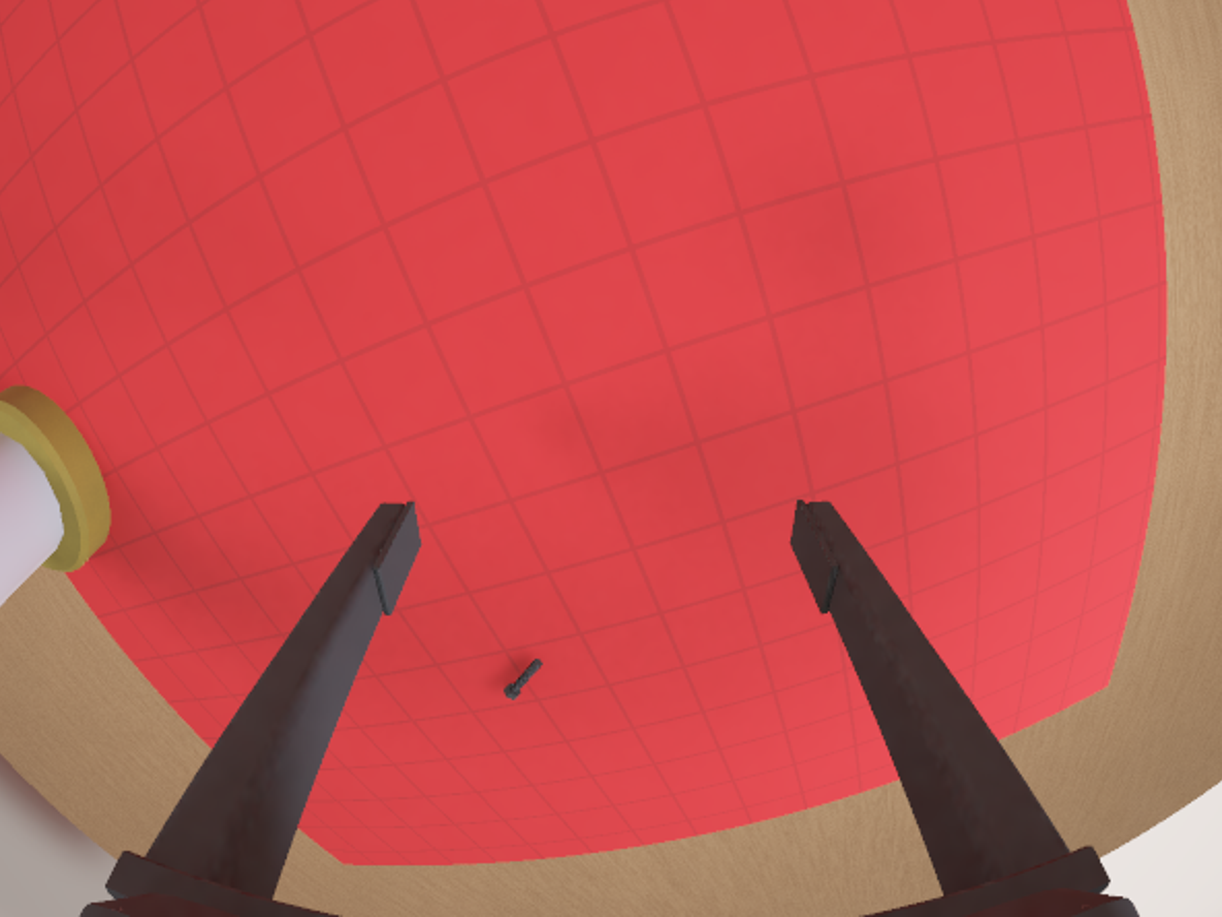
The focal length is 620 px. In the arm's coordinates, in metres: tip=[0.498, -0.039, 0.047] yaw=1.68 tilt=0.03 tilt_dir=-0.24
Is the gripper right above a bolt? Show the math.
Bolt: at (523, 680)
Going straight down, the gripper lands at: (607, 387)
Error right in the picture: about -0.035 m
Error up in the picture: about -0.126 m
Picture right, in the arm's axes = (cos(yaw), sin(yaw)) = (cos(1.68), sin(1.68)) = (-0.109, 0.994)
Picture up, in the arm's axes = (-sin(yaw), cos(yaw)) = (-0.994, -0.109)
Move = error right * picture right + error up * picture up = -0.035 * (-0.109, 0.994) + (-0.126) * (-0.994, -0.109) = (0.129, -0.021) m
New position = tip + move = (0.498, -0.039) + (0.129, -0.021) = (0.627, -0.060) m
Length of the move = sqrt(0.129^2 + (-0.021)^2) = 0.131 m
Lined up (within 0.02 m)? 0.131 >= 0.02, so no
